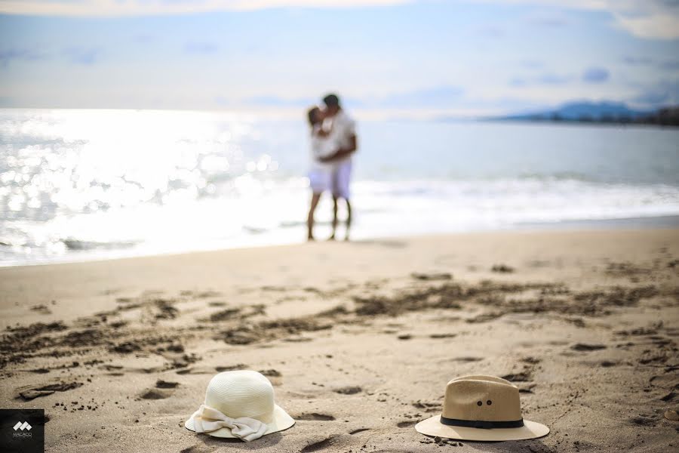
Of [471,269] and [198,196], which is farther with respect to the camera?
[198,196]

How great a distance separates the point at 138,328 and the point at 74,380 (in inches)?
36.7

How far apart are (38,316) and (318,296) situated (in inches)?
86.0

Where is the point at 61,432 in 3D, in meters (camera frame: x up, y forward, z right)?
(-0.94, 2.85, -1.27)

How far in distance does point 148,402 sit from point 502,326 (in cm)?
259

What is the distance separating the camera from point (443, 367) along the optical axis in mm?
3793

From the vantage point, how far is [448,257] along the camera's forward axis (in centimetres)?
714

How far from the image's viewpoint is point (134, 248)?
8.30 meters

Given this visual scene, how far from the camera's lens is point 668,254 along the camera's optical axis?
7297 millimetres

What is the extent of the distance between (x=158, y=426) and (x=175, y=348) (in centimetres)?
112

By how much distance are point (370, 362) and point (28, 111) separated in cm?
605

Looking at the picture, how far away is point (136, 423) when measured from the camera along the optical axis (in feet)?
9.76

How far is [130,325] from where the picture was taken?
176 inches

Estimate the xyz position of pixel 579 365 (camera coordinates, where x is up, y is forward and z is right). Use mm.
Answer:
(-844, 3771, 1452)

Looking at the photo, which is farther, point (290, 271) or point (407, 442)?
point (290, 271)

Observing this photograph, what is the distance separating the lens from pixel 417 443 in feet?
9.14

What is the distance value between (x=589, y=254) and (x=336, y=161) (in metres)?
3.39

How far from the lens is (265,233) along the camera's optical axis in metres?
9.79

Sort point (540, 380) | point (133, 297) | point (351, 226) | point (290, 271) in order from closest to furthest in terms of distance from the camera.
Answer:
point (540, 380), point (133, 297), point (290, 271), point (351, 226)

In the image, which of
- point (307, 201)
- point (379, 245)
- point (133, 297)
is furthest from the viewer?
point (307, 201)

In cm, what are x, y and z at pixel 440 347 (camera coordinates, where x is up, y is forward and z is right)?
(-81, 414, 68)

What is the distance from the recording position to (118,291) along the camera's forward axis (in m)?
5.32

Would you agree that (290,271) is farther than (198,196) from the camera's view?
No
